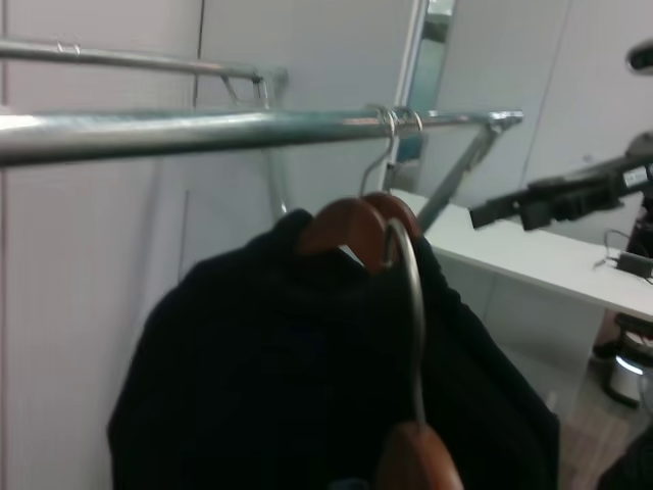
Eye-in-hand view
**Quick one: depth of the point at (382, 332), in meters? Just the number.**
0.503

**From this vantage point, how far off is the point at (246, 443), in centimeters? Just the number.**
59.0

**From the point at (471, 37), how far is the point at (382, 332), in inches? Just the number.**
86.7

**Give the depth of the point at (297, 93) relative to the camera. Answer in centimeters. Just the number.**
114.9

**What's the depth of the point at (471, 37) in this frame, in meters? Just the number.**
2.442

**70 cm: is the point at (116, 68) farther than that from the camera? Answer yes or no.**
yes

